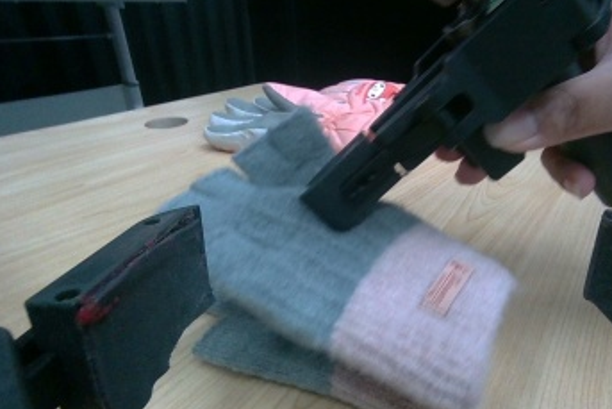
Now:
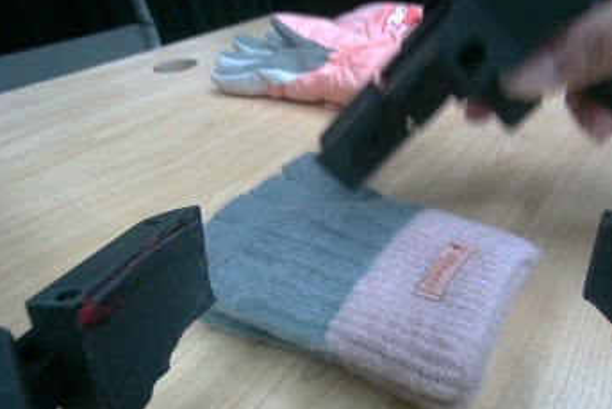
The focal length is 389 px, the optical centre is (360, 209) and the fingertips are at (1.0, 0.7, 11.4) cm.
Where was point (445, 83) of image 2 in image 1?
[433, 128]
